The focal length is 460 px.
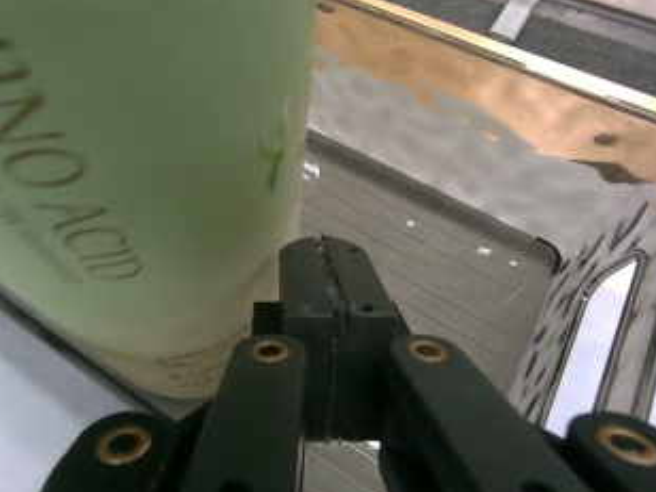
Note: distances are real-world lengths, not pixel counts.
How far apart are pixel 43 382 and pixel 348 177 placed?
0.157m

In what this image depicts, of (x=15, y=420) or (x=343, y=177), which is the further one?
(x=343, y=177)

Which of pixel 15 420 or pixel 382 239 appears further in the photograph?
pixel 382 239

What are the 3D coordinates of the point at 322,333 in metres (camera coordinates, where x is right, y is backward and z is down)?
(-0.001, -0.081, 0.015)

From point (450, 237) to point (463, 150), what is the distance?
0.039 meters

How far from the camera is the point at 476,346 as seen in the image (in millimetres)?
192

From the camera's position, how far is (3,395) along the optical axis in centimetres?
16.4

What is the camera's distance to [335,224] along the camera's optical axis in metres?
0.212

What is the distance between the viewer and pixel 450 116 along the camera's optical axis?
0.189 metres

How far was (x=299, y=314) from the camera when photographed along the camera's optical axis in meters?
0.081

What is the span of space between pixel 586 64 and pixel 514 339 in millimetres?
1284

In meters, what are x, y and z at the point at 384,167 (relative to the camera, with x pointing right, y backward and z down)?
(0.027, -0.229, -0.038)

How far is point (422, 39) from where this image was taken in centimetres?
16.9

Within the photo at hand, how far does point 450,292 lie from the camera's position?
0.202 metres

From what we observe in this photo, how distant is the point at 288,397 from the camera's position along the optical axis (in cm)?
6.2

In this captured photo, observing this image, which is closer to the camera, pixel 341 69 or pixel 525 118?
pixel 525 118

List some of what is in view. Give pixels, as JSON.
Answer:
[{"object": "mirror-like wall", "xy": [510, 154]}]

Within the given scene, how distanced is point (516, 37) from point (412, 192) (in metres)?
1.238
